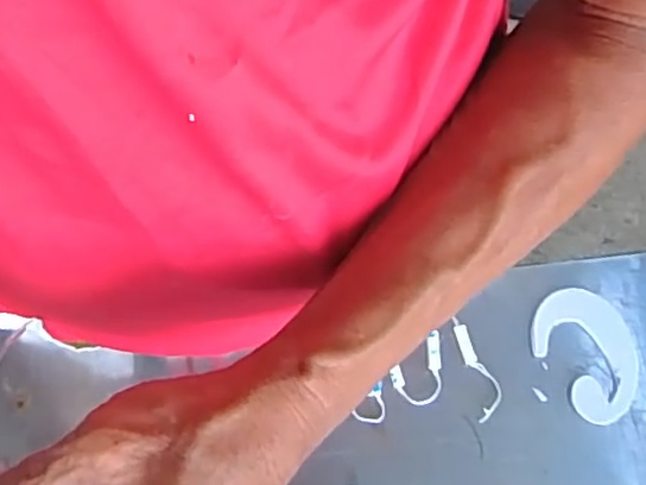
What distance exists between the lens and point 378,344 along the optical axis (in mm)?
266

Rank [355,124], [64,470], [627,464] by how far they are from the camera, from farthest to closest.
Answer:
[627,464]
[355,124]
[64,470]

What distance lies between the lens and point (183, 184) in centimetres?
25.0

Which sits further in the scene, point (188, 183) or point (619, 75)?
point (619, 75)

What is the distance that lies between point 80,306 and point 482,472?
0.980 feet

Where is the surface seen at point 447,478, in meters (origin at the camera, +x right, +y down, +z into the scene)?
(0.079, 0.154, 0.482)

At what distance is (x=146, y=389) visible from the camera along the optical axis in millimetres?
246

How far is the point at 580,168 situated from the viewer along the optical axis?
0.299 metres

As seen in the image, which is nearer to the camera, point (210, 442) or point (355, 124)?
point (210, 442)

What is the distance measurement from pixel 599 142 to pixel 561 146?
1.8 cm

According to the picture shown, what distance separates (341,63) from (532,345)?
0.312 m

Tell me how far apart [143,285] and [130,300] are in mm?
14

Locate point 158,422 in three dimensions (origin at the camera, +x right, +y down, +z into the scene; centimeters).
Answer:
(-5.5, 6.0, 23.7)

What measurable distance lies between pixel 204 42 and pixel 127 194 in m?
0.062

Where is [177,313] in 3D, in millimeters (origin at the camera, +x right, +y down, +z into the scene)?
(-64, 31, 312)

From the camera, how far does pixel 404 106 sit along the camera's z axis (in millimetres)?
287

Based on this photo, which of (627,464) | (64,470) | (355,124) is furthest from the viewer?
(627,464)

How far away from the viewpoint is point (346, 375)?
26.3 cm

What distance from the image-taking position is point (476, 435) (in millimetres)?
491

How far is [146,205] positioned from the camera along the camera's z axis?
0.831 feet

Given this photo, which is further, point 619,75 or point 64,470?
point 619,75

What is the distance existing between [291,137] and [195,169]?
0.036 m

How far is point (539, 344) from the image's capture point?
0.509 m
